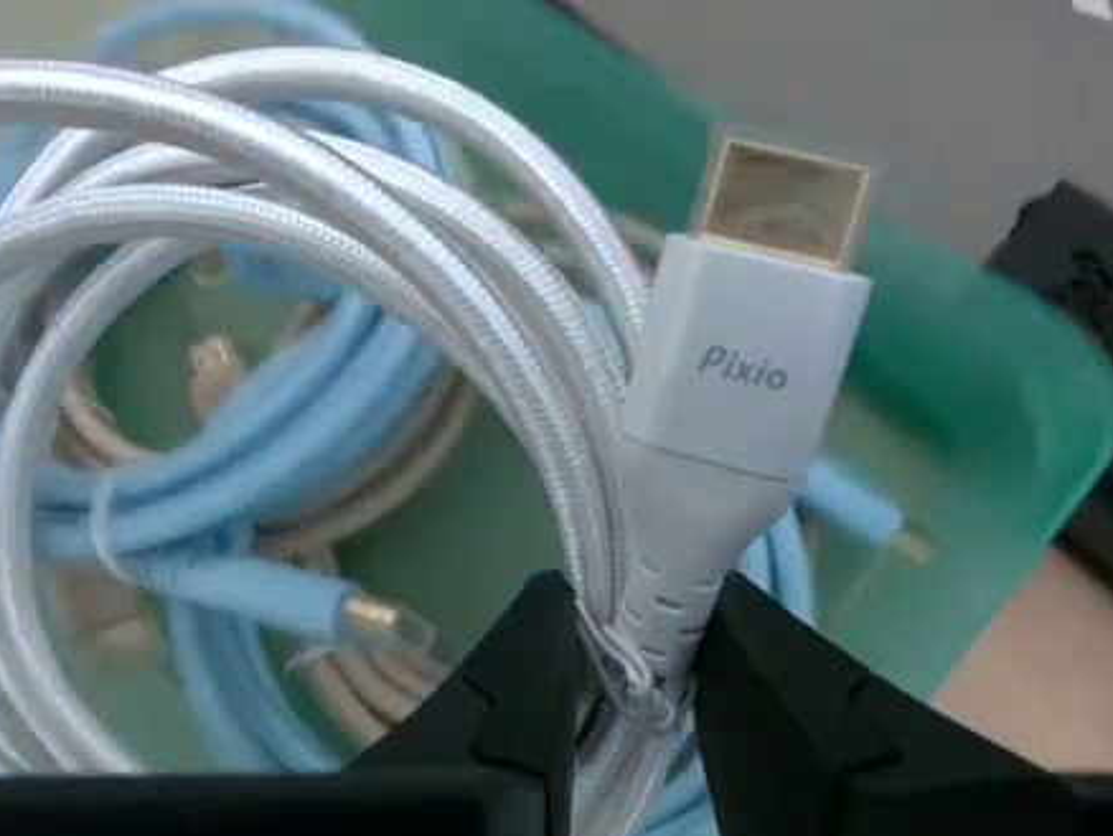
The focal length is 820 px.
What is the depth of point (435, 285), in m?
0.094
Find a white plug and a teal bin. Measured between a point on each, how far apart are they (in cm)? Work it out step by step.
White plug: pixel (761, 296), depth ≈ 8.1 cm
Teal bin: pixel (977, 420), depth ≈ 19.5 cm
Difference across the image ≈ 8.2 cm
Depth difference = 19.5 - 8.1 = 11.4 cm
Straight-line distance = √(difference across the image² + depth difference²) = √(8.2² + 11.4²) = 14.0 cm
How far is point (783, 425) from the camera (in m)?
0.084
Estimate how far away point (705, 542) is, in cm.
8.8
